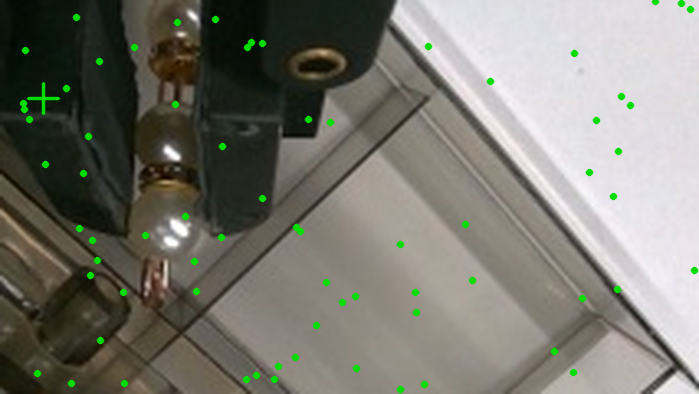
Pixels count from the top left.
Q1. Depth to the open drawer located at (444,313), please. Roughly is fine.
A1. about 166 mm

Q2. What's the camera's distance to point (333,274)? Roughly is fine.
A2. about 158 mm

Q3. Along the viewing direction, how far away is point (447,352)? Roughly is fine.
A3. about 169 mm

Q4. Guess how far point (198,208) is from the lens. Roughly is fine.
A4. about 93 mm

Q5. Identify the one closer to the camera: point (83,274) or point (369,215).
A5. point (83,274)

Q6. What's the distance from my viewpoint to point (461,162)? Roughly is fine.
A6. about 158 mm

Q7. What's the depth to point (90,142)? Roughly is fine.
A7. about 76 mm

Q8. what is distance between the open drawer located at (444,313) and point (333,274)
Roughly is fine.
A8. about 28 mm

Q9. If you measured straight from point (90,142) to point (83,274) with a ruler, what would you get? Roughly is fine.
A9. about 27 mm

